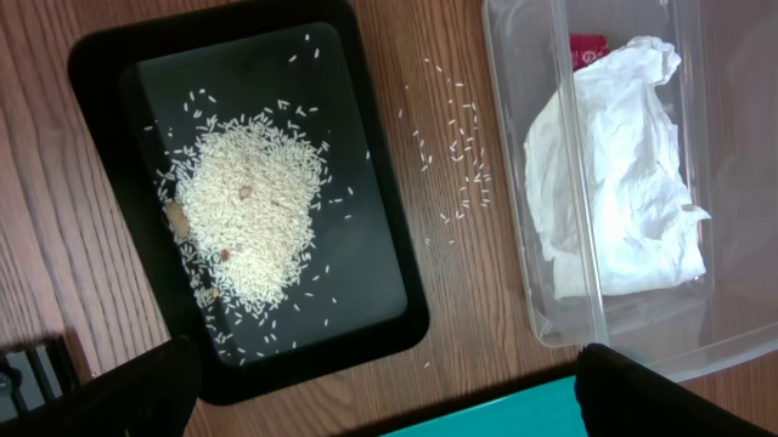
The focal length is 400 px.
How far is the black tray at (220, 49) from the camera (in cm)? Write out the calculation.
Actual size ≈ 20.7 cm
Edge pixels: (127, 227), (389, 162)
Size in the image = sqrt((389 - 127)^2 + (227 - 162)^2) = 270 px
Distance = focal length * actual size / size in the image = 400 * 20.7 / 270 = 30.7 cm
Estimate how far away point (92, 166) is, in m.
0.291
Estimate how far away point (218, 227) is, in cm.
30.8
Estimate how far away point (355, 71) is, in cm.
30.9
